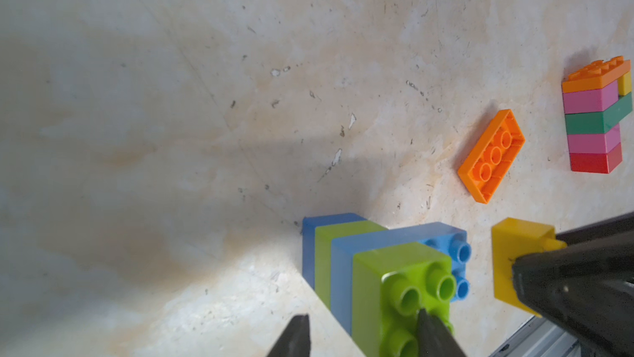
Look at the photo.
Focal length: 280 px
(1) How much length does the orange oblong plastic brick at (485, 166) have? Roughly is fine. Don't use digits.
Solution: seven centimetres
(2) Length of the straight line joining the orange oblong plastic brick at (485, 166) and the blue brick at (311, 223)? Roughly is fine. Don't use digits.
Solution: fourteen centimetres
